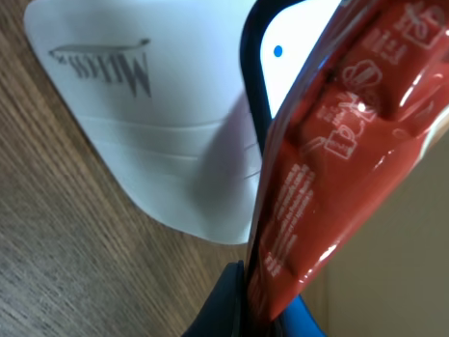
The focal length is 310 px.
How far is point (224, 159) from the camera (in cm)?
8.6
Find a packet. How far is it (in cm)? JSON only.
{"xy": [414, 45], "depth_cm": 5.3}
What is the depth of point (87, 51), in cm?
7.6
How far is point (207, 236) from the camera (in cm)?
11.3
